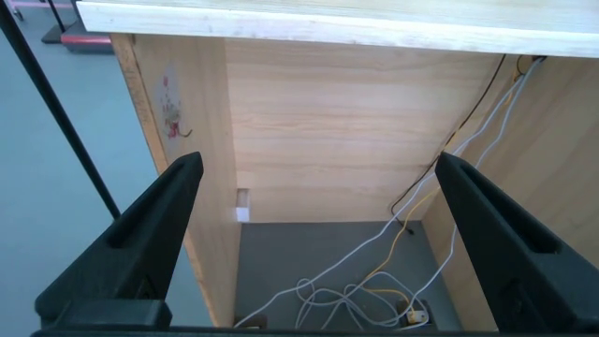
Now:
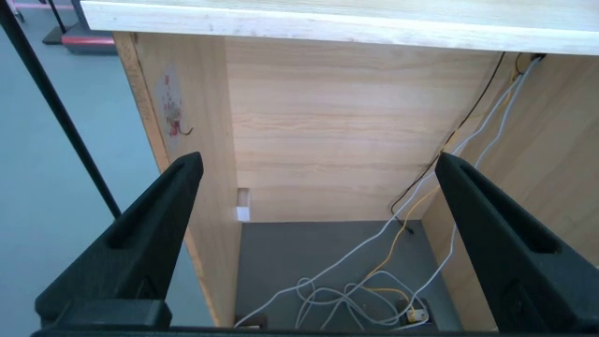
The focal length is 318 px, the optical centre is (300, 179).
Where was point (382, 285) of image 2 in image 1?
[382, 287]
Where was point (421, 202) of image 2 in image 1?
[421, 203]
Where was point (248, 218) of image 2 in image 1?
[248, 219]
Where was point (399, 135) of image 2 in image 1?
[399, 135]
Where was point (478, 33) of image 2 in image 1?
[483, 35]
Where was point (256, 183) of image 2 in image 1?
[256, 183]
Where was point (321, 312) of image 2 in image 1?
[321, 313]
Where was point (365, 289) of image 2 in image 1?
[365, 290]
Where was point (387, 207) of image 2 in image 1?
[388, 208]
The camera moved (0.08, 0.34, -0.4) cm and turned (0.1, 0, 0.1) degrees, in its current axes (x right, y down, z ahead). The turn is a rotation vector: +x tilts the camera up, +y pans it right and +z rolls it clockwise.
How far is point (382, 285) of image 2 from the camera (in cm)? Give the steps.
In image 1: (382, 287)
Lens distortion: small
Without the rotation = (382, 287) rotated by (-0.1, 0, -0.1) degrees = (382, 287)
Disparity in y = 287 - 285 = 2 px, too small to triangulate
Depth by eye ≈ 112.8 cm
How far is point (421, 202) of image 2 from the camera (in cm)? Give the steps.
In image 1: (421, 203)
Lens distortion: small
Without the rotation = (421, 203) rotated by (-0.1, 0, -0.1) degrees = (421, 203)
Disparity in y = 203 - 202 = 1 px, too small to triangulate
Depth by eye ≈ 122.6 cm
